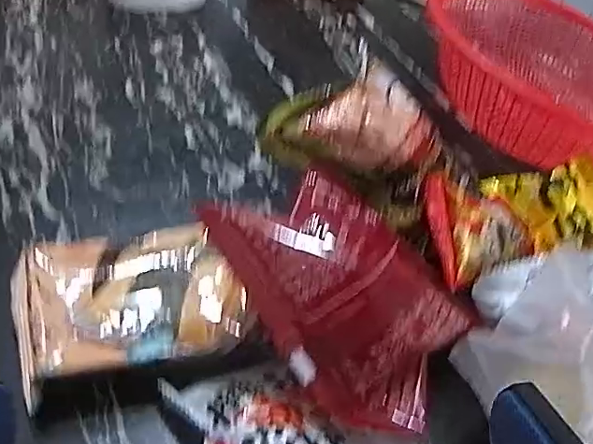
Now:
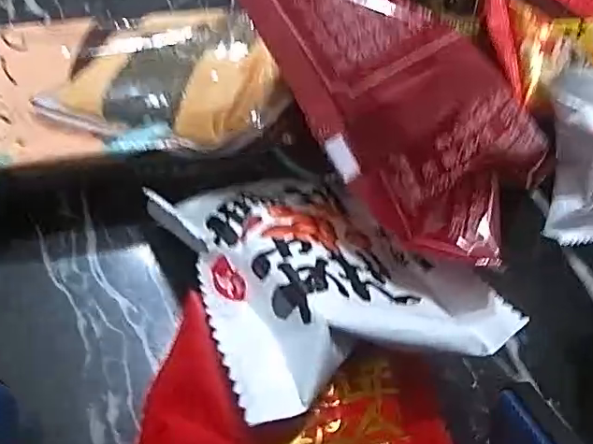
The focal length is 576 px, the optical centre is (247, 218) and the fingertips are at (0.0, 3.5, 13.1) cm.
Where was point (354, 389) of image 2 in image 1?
out of view
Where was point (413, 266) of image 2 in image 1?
[364, 429]
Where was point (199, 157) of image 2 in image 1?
[198, 359]
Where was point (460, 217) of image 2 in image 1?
[396, 394]
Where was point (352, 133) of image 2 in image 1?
[309, 347]
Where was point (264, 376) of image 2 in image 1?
out of view
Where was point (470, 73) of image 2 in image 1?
[399, 289]
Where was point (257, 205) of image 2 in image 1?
[244, 394]
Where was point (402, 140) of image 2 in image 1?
[346, 349]
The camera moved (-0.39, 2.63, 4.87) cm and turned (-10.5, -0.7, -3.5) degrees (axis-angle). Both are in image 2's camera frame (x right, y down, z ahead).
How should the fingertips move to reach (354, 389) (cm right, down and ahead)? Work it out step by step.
In image 1: out of view, so can't triangulate
Estimated depth ≈ 11.3 cm
Right of the camera ≈ 2.2 cm
Down from the camera ≈ 3.5 cm
Offset = (right, down, depth) − fingertips = (2.2, 3.5, 11.3) − (0.0, 3.5, 13.1) = (2.2, 0.0, -1.8) cm
Would the fingertips close on that exact spot? maybe
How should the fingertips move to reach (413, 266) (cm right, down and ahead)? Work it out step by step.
In image 1: (364, 429)
Lens distortion: large, but it has little effect on this depth
With the camera's turn undone = (364, 429) rotated by (10.5, 0.7, 3.5) degrees = (356, 323)
Shift in x = 356 − 413 = -57 px
Pixels from centre = 356 − 247 = 109 px
Depth = (focal length × move right − pixels from centre × move ahead) / shift = (576 × (-0.39) − 109 × 4.87) / (-57) = (-224.64 − 530.83) / (-57) = -755.47 / (-57) = 13.3 cm
Right of the camera ≈ 4.0 cm
Down from the camera ≈ 1.2 cm
Offset = (right, down, depth) − fingertips = (4.0, 1.2, 13.3) − (0.0, 3.5, 13.1) = (4.0, -2.3, 0.2) cm
Would the fingertips close on that exact spot? no
